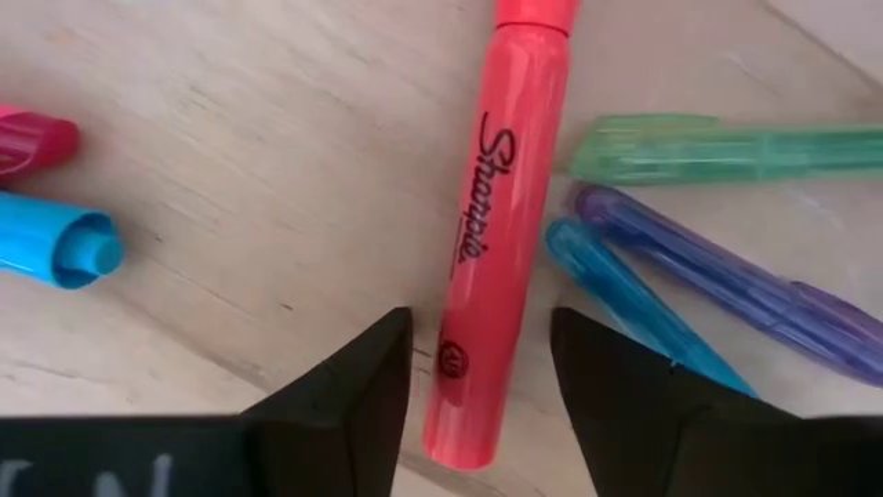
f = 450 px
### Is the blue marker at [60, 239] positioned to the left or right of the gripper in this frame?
Left, judging by the image.

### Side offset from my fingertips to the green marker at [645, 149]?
Estimate: 1.3 in right.

